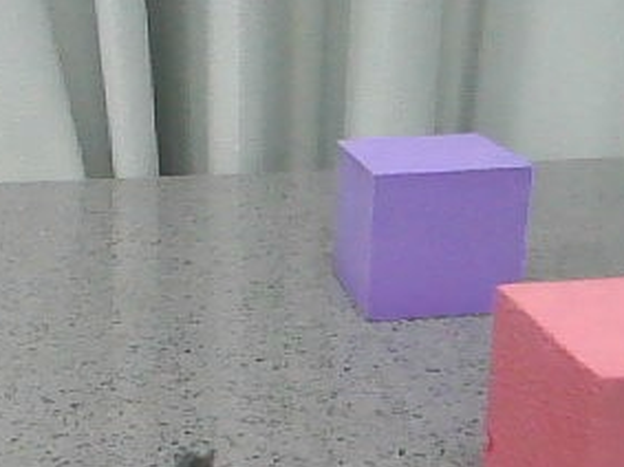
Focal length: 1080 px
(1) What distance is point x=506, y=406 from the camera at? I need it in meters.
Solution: I'd say 0.294 meters.
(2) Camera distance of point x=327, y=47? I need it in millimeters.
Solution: I'd say 673 millimeters.
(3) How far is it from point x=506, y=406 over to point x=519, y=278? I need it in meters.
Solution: Estimated: 0.147 meters.
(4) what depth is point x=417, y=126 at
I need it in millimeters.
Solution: It's 672 millimeters away.
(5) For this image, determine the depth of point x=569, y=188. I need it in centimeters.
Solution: The depth is 61.8 centimeters.
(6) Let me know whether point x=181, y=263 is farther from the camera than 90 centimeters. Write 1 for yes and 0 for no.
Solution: 0
